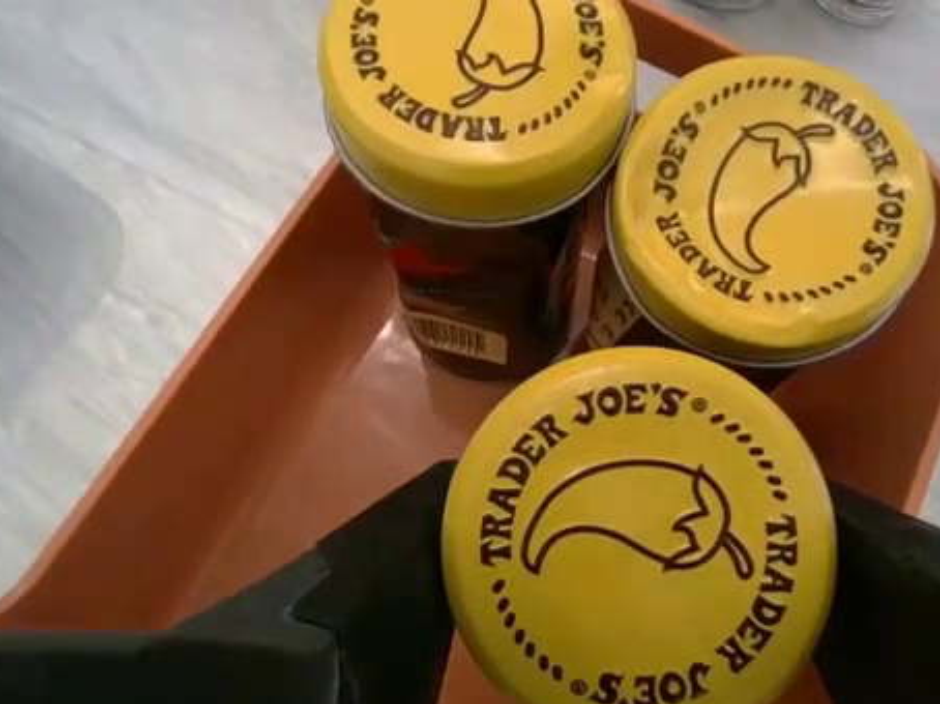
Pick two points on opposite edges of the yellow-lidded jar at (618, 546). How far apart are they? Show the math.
True size ≈ 4.6 cm
Edges: (442, 546), (835, 546)
Apparent size = 835 − 442 = 393 px
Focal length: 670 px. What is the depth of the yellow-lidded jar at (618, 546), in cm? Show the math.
Depth = focal length × true size ÷ apparent size = 670 × 4.6 ÷ 393 = 7.8 cm
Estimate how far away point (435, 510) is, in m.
0.087
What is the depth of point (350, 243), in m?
0.175
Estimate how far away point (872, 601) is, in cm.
7.9
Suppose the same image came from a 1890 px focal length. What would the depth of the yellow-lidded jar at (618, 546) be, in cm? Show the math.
Depth = focal length × true size ÷ apparent size = 1890 × 4.6 ÷ 393 = 22.1 cm
